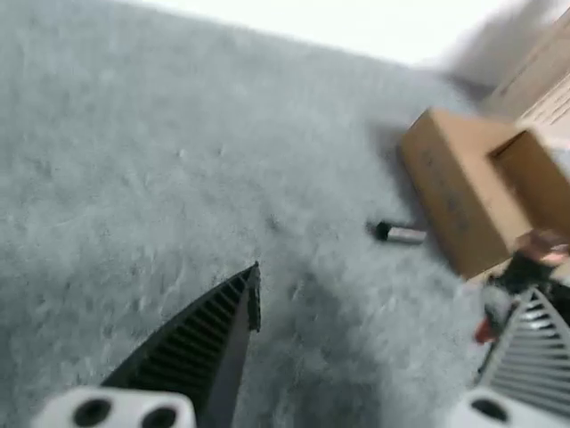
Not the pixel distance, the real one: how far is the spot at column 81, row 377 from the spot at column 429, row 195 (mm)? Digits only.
294

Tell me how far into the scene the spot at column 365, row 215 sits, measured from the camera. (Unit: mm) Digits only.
324

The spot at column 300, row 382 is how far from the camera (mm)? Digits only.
224

